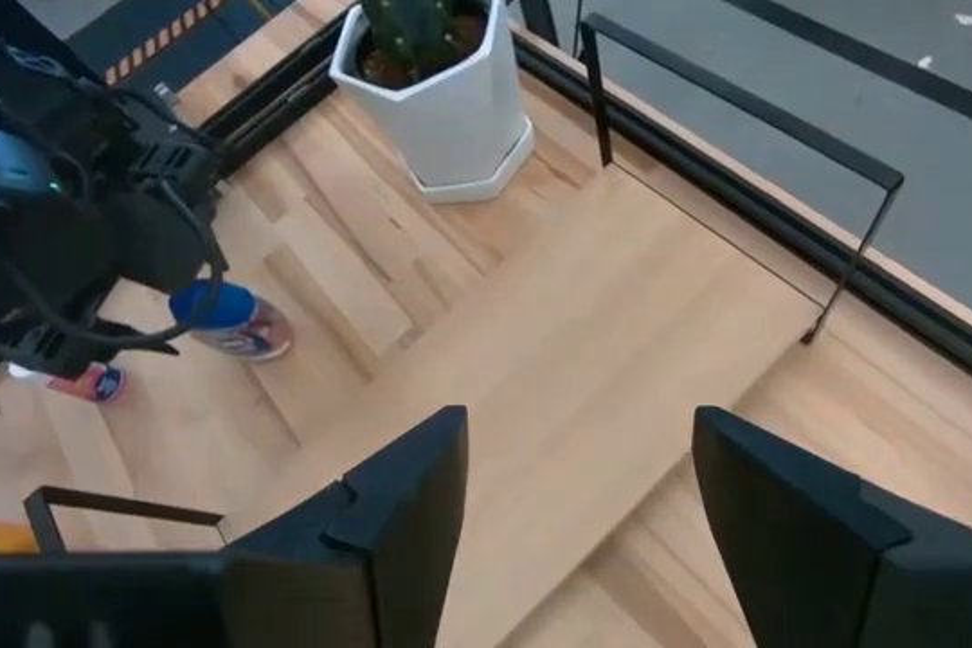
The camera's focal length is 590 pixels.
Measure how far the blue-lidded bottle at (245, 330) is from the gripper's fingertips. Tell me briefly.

Looks like 43.3cm.

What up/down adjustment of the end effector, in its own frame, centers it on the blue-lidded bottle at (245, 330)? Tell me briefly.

You'd move 11.0cm down.

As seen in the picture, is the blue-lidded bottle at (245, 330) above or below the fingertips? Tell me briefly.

The blue-lidded bottle at (245, 330) appears above the fingertips in the picture.

